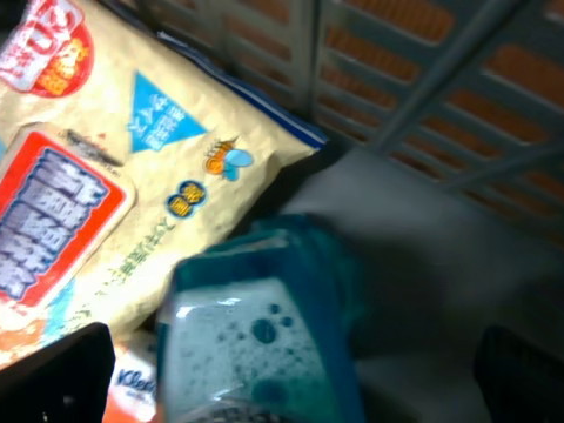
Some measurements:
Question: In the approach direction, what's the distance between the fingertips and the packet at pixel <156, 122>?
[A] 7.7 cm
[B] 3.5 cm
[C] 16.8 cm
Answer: [A]

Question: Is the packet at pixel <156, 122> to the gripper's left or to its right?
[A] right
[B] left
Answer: [B]

